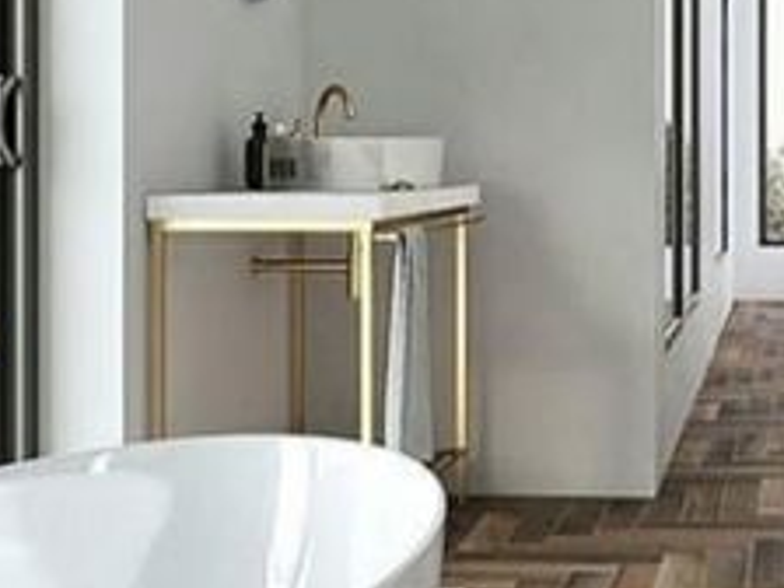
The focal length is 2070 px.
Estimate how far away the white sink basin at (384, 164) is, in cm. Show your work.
Edges: (306, 163), (444, 163)
True span ≈ 32.1 cm
Span in the image = 444 - 306 = 138 px
Depth = focal length × true span / span in the image = 2070 × 32.1 / 138 = 481.5 cm
